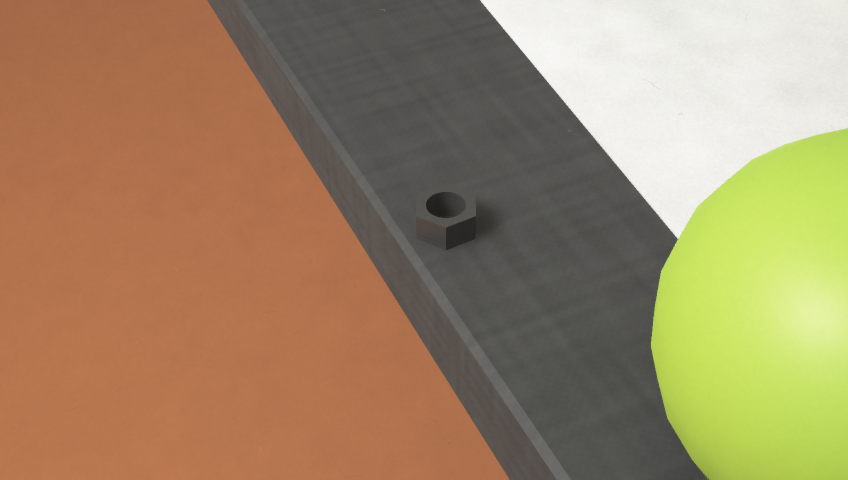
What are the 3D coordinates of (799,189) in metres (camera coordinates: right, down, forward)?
(0.066, -0.009, 0.185)

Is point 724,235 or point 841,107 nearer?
point 724,235

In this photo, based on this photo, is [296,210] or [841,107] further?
[296,210]

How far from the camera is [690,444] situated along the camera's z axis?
19.9cm

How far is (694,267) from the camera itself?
0.194 metres

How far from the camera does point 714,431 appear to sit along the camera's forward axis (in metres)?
0.188

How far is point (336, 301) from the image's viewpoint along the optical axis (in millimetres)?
1477

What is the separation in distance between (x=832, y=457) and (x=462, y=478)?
1.111 meters

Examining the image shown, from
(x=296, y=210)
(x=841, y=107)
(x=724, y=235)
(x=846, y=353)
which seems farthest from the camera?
(x=296, y=210)

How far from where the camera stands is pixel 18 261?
155.1cm

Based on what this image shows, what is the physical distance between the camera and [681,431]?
0.663ft

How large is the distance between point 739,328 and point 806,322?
12mm

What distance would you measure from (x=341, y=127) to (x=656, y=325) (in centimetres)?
14.8

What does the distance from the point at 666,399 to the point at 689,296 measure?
2.4cm

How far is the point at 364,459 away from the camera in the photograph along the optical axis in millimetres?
1278

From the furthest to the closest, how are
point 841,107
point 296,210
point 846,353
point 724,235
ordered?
point 296,210 > point 841,107 > point 724,235 > point 846,353

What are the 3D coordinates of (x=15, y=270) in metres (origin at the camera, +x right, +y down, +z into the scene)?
(-0.594, 0.044, 1.537)

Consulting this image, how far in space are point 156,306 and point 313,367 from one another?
256mm

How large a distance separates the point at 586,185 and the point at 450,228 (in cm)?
4.8

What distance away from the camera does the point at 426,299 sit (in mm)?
280

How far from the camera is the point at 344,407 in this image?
1.338 meters

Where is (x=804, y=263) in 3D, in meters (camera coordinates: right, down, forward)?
(0.063, 0.004, 0.175)
